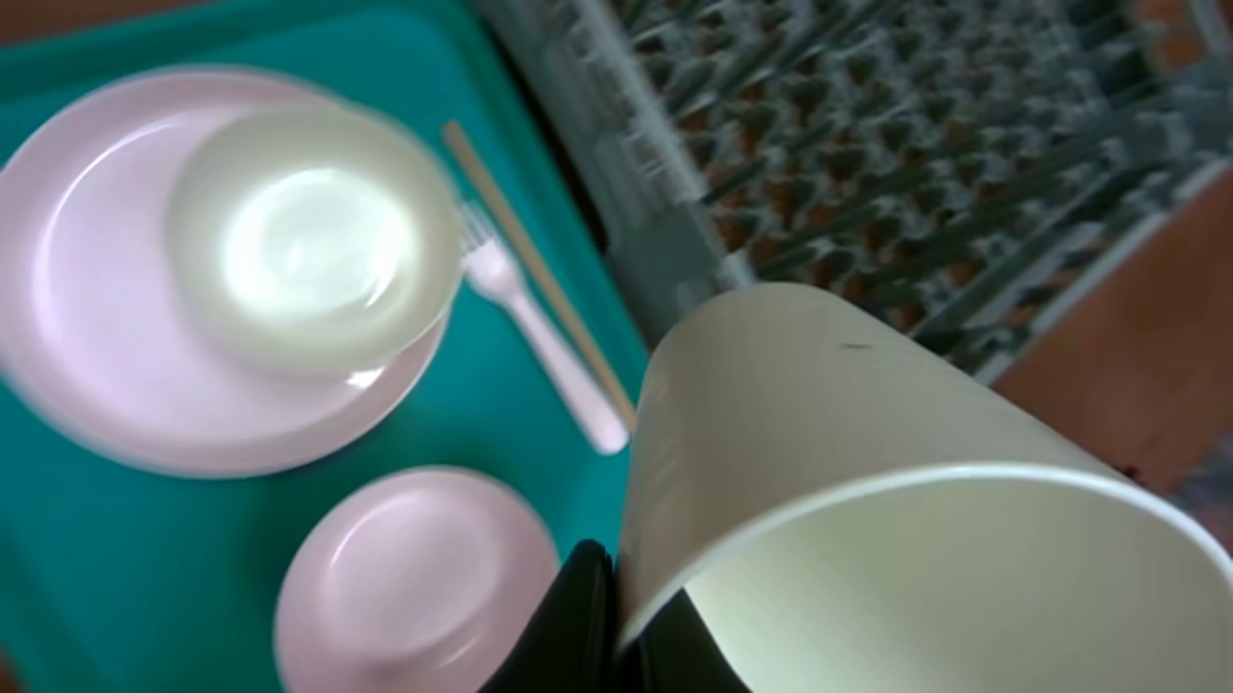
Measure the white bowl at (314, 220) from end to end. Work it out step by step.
Physical span: about 11.7 cm
Edge pixels: (315, 106), (315, 370)
Apparent span = 370 - 106 = 264 px
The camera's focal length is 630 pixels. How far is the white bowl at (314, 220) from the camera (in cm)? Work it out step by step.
Distance = focal length * physical span / apparent span = 630 * 11.7 / 264 = 27.9 cm
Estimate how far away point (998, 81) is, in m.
0.484
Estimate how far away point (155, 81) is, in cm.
27.4
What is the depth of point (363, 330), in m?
0.279
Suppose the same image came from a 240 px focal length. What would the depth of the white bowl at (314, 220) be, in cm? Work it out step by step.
Distance = focal length * physical span / apparent span = 240 * 11.7 / 264 = 10.6 cm
